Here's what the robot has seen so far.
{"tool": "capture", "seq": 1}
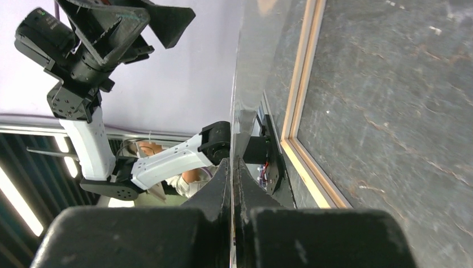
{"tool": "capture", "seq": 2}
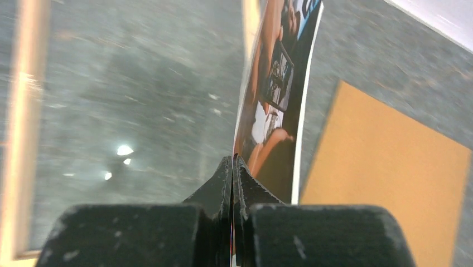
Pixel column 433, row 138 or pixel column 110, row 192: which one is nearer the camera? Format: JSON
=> {"answer": "pixel column 110, row 192"}
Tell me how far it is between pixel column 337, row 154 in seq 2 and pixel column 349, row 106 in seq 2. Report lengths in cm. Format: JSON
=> {"answer_cm": 9.0}
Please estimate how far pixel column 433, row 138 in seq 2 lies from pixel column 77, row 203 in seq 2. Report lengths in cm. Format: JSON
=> {"answer_cm": 61.2}
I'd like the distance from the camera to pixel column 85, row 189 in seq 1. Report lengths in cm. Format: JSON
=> {"answer_cm": 54.1}
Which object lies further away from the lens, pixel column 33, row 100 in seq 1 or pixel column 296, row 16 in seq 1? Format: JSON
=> {"answer": "pixel column 33, row 100 in seq 1"}
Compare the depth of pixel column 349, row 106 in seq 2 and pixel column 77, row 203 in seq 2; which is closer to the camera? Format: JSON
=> {"answer": "pixel column 77, row 203 in seq 2"}
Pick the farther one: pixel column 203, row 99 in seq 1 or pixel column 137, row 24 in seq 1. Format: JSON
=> {"answer": "pixel column 203, row 99 in seq 1"}
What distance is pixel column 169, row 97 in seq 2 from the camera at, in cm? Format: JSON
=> {"answer_cm": 36.5}
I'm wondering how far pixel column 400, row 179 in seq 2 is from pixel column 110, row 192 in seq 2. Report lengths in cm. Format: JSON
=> {"answer_cm": 47.7}
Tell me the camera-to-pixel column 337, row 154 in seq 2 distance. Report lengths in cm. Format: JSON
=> {"answer_cm": 40.8}
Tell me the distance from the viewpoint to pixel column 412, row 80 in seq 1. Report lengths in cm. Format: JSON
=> {"answer_cm": 18.2}
